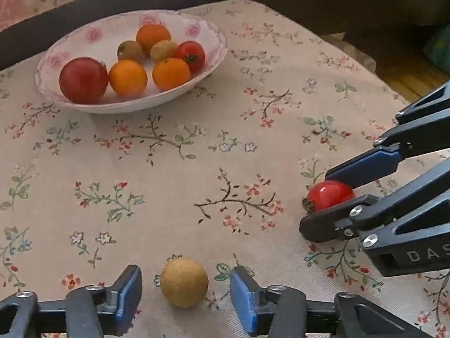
To grasp the small tan fruit, what opening width is needed?

2.5 cm

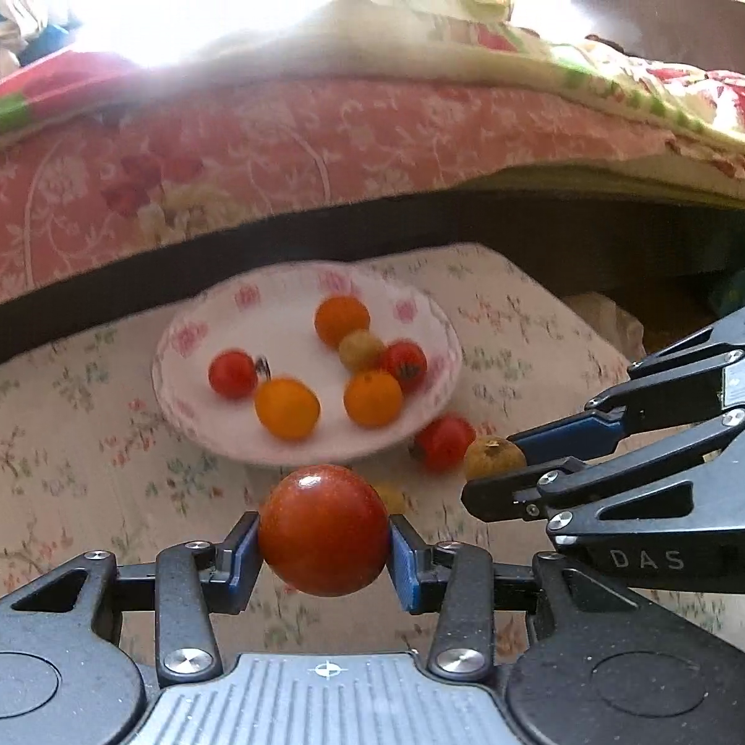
To grasp the large red tomato, what opening width is needed?

3.8 cm

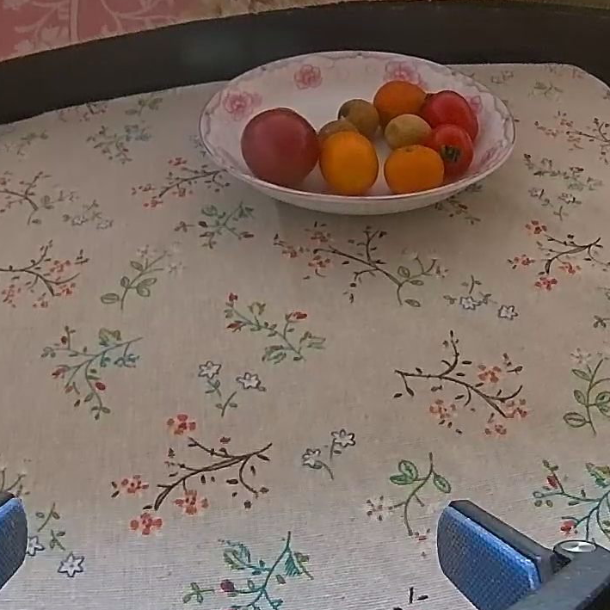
To grasp the large red apple, what opening width is needed?

4.2 cm

